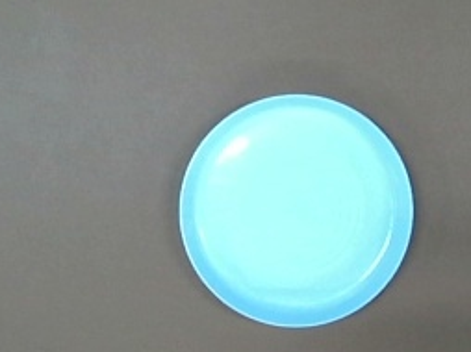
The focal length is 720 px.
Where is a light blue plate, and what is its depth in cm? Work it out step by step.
Pixel: (297, 210)
Opposite edges: (178, 211), (414, 211)
Size in pixels = 414 − 178 = 236 px
Real size ≈ 18.8 cm
Depth = focal length × real size ÷ size in pixels = 720 × 18.8 ÷ 236 = 57.4 cm
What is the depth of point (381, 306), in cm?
59.7
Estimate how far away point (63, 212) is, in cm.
58.9
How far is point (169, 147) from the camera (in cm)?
58.6
